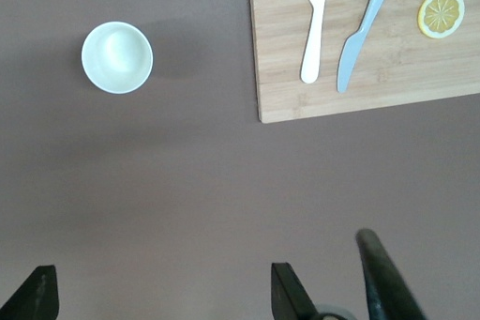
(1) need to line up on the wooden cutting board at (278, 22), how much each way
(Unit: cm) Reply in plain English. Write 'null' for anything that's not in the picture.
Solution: Jog 12.7 cm right and 16.6 cm up.
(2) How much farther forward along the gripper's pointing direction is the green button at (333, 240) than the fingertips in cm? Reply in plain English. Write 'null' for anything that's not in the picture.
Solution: null
